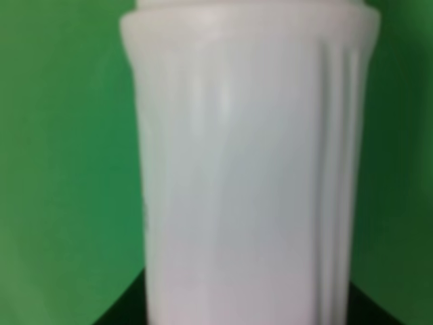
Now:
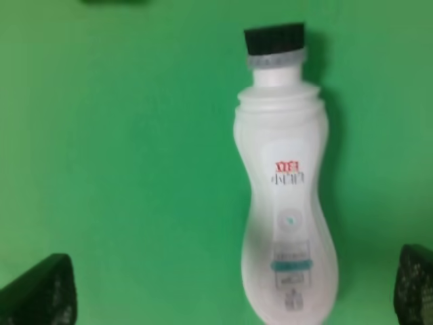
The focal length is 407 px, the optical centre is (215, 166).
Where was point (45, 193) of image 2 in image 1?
out of view
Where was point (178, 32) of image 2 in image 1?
out of view
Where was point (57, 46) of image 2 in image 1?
out of view
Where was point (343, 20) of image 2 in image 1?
out of view
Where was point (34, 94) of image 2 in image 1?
out of view
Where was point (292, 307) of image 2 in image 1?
out of view
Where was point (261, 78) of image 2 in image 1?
out of view
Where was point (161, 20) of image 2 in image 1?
out of view
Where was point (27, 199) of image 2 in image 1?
out of view
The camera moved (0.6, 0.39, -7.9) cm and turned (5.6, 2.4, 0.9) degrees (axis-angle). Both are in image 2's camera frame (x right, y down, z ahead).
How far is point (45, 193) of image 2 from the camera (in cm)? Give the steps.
Match in image 1: out of view, so can't triangulate
Estimated depth ~ 21.3 cm
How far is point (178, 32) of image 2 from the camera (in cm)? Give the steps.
Match in image 1: out of view, so can't triangulate
Estimated depth ~ 18.9 cm
